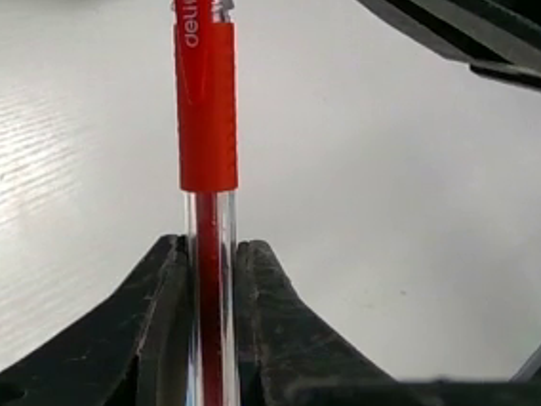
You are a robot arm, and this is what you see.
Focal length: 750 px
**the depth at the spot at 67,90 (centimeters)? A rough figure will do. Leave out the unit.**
41

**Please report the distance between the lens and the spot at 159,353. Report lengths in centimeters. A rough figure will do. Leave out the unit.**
9

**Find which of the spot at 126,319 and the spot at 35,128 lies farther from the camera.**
spot at 35,128

